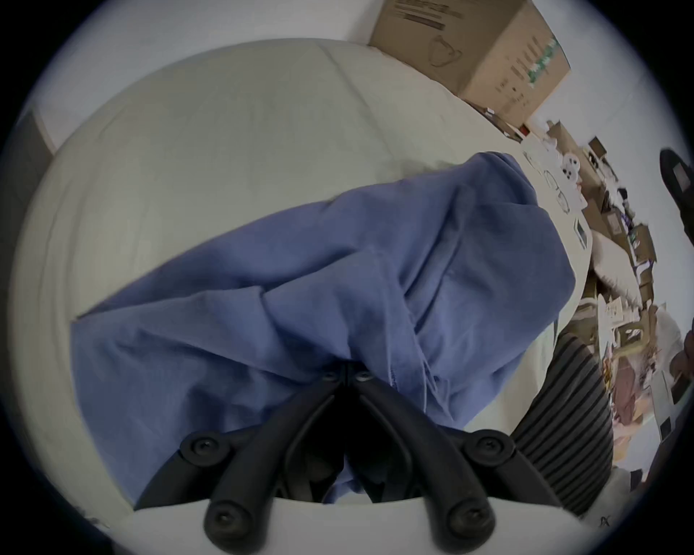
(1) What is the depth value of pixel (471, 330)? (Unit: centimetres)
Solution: 12.7
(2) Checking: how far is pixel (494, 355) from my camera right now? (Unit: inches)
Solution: 4.8
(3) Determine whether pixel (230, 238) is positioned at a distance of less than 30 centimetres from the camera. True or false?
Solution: True
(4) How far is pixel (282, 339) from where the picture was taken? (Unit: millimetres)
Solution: 98
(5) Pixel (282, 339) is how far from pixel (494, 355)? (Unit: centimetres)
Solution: 14.8
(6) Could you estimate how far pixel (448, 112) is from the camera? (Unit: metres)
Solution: 0.277
